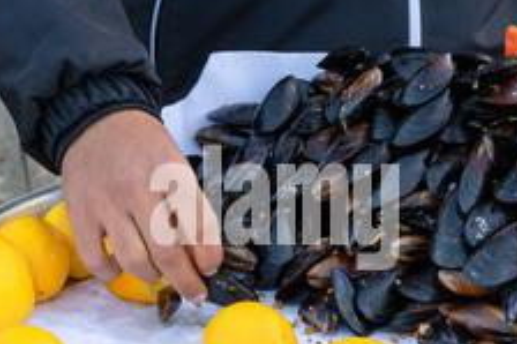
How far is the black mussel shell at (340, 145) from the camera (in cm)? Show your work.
Endpoints: (315, 141), (369, 141)
Actual size ~ 5.2 cm
Apparent size = 369 - 315 = 54 px
Focal length ~ 1430 px
Depth = focal length * actual size / apparent size = 1430 * 5.2 / 54 = 137.7 cm
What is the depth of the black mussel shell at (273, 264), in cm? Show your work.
Endpoints: (272, 243), (272, 289)
Actual size ~ 4.5 cm
Apparent size = 289 - 243 = 46 px
Depth = focal length * actual size / apparent size = 1430 * 4.5 / 46 = 139.9 cm
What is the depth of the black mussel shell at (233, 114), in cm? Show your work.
Endpoints: (207, 115), (256, 115)
Actual size ~ 5.1 cm
Apparent size = 256 - 207 = 49 px
Depth = focal length * actual size / apparent size = 1430 * 5.1 / 49 = 148.8 cm
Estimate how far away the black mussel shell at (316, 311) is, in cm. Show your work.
Endpoints: (298, 314), (338, 314)
Actual size ~ 3.9 cm
Apparent size = 338 - 298 = 40 px
Depth = focal length * actual size / apparent size = 1430 * 3.9 / 40 = 139.4 cm
